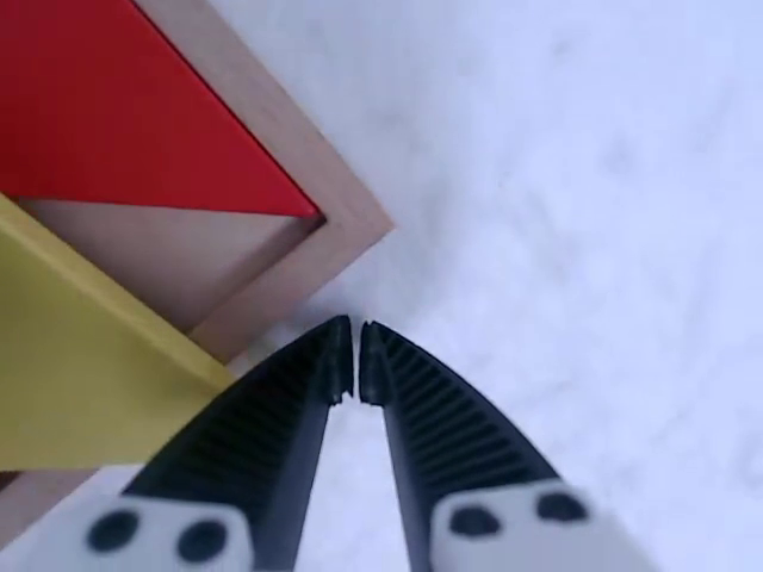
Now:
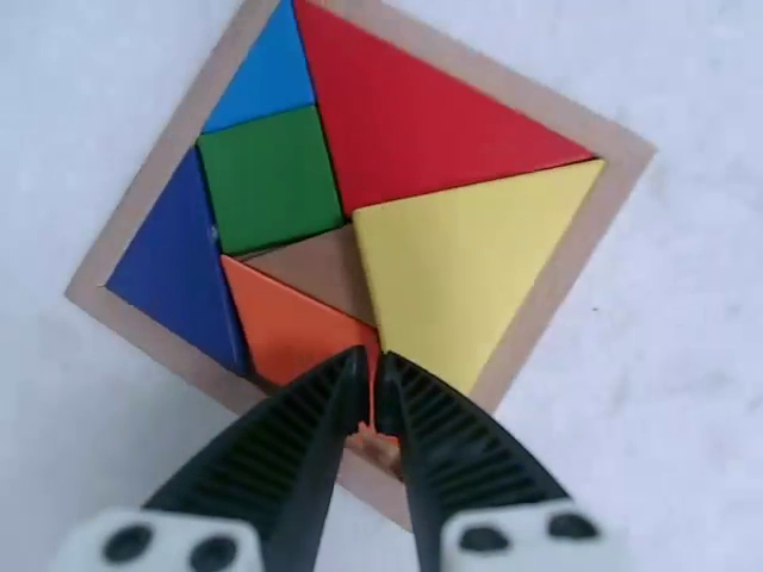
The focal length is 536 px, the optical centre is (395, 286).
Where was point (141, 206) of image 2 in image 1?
out of view
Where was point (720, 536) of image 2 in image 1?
out of view
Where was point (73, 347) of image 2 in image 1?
out of view
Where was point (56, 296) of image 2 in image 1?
out of view
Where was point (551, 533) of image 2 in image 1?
on the gripper
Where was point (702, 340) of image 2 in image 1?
hidden
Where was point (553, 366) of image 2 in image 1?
hidden
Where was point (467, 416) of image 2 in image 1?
on the gripper
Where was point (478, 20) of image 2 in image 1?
out of view
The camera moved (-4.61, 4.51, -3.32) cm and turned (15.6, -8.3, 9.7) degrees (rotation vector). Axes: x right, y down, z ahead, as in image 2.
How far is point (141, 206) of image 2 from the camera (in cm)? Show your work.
Match in image 1: out of view, so can't triangulate
Depth by eye ≈ 16.1 cm
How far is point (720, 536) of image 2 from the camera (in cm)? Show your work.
Match in image 1: out of view, so can't triangulate
Depth by eye ≈ 14.5 cm
